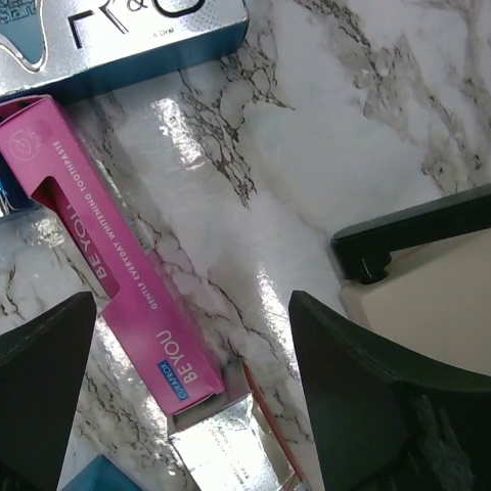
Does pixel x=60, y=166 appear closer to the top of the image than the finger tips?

yes

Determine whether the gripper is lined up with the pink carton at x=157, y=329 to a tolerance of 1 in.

no

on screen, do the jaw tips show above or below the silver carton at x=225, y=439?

above

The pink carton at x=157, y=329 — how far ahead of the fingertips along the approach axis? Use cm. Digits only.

1.1

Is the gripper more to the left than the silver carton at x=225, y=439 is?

yes

